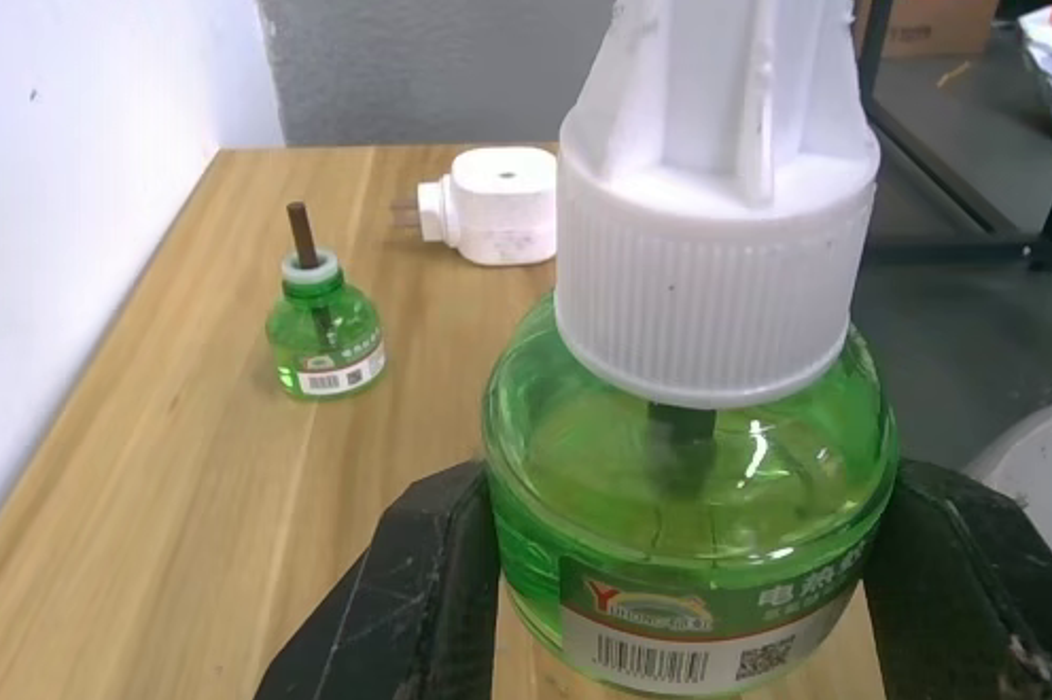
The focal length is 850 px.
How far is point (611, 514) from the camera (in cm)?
7.6
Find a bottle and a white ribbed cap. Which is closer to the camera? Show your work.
Bottle: pixel (323, 327), depth ≈ 31.4 cm
White ribbed cap: pixel (720, 147), depth ≈ 6.3 cm
Depths: 6.3 < 31.4
Closer to the camera: white ribbed cap
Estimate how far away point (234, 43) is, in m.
0.567
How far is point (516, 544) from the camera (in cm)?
8.4
